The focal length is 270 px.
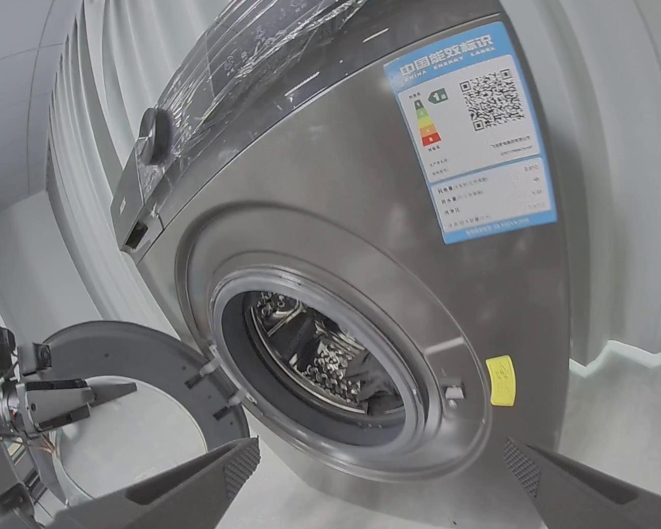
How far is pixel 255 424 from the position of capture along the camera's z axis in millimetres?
490

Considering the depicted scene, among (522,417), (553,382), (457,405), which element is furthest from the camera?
(457,405)

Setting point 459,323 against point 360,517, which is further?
point 360,517

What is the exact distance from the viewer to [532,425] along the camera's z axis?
155mm

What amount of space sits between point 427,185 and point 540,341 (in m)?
0.122

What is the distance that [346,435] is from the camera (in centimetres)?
38.2

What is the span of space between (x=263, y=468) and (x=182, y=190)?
90.7 cm

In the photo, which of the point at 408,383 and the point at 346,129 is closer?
the point at 346,129

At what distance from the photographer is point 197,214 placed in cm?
25.3

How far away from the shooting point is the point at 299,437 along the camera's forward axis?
405 mm

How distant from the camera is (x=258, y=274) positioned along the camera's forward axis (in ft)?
0.852

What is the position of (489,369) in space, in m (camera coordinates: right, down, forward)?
(0.114, 0.074, 0.160)

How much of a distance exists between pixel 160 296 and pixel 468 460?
1.667 feet

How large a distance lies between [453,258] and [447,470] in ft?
0.919

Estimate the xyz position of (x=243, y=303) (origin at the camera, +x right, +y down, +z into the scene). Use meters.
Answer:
(-0.130, 0.055, 0.387)

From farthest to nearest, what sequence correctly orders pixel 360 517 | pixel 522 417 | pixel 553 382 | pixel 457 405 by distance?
pixel 360 517
pixel 457 405
pixel 522 417
pixel 553 382

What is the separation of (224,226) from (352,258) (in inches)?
5.33

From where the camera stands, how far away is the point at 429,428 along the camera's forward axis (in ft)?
0.744

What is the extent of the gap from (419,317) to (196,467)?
0.160 m

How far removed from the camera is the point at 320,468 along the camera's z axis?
1.434 feet

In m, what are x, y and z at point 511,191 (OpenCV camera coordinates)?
(0.088, -0.040, 0.114)

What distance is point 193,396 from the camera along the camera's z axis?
1.274 ft

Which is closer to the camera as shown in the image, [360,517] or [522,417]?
[522,417]
